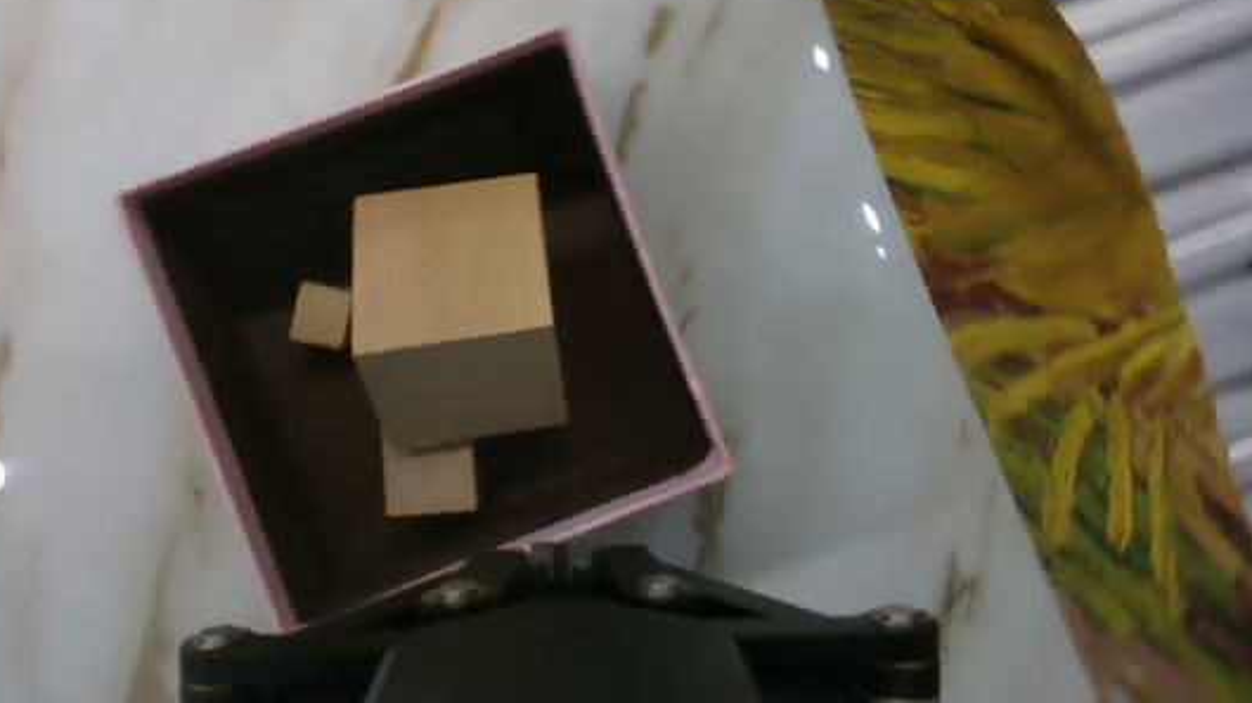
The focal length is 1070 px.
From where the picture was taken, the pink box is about 38.5 cm away.
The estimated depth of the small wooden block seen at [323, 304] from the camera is 36.8 cm.
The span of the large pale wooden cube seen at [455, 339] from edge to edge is 5.8 cm.
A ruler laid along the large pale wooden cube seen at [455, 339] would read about 8.2 cm.
